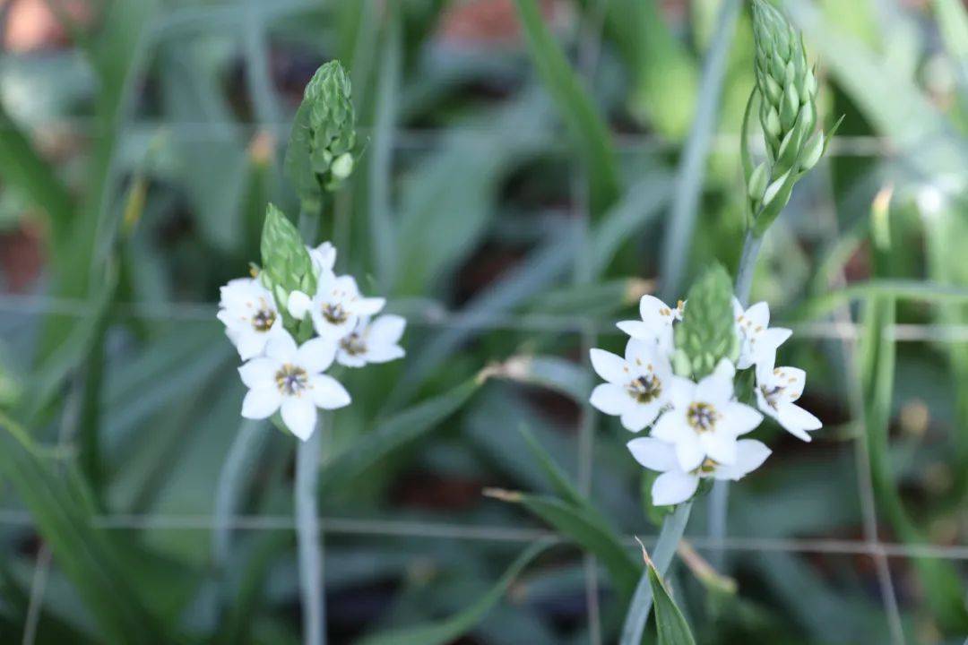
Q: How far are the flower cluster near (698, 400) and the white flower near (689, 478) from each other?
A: 1.0 inches or so.
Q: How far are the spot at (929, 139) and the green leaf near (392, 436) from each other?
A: 10.8 inches or so.
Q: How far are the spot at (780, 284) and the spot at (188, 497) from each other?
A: 11.1 inches or so.
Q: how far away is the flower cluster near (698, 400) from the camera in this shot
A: That's 13.2 inches.
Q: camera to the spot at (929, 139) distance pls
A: It's about 22.7 inches away.
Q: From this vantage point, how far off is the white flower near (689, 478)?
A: It's roughly 13.8 inches from the lens.
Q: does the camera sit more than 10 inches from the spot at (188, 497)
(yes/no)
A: yes
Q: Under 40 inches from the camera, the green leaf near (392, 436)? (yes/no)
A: yes
